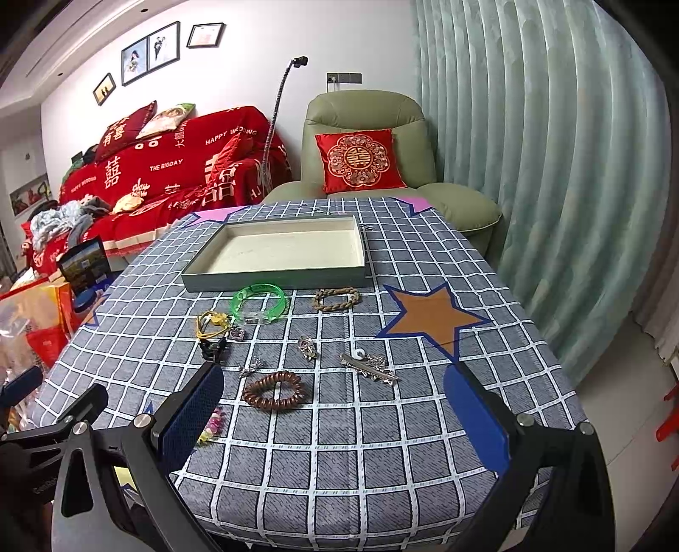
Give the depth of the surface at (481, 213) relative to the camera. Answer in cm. 86.7
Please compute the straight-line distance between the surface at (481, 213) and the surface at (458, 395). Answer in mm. 1000
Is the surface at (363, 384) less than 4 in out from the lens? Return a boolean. false
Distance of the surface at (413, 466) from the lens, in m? 0.176
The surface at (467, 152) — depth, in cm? 107.9
